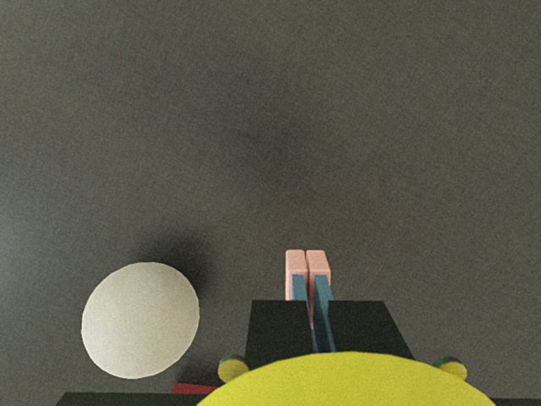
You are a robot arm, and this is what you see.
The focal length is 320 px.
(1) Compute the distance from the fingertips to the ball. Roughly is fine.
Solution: I'd put it at 100 mm.
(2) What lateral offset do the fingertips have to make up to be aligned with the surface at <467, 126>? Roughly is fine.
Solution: Approximately 107 mm right.
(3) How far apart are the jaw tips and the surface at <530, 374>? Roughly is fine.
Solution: Roughly 255 mm.
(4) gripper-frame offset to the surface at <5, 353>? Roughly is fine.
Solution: Looks like 220 mm left, 121 mm down and 91 mm forward.
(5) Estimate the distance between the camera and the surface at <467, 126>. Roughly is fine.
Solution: It's about 197 mm away.
